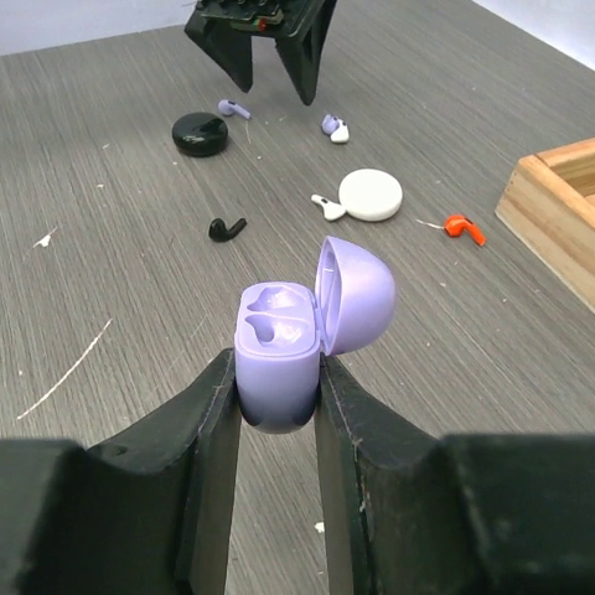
Suppose the image were accidentally flipped horizontally. Would the lilac earbud seen at (226, 105) then show up to the left or right of the round white disc? Right.
Coming at the round white disc from the side opposite the lilac earbud seen at (226, 105): is that the right or left in the camera image? Right.
From the camera's viewpoint, on which side of the black earbud seen at (218, 232) is the white earbud seen at (334, 211) located: left or right? Right.
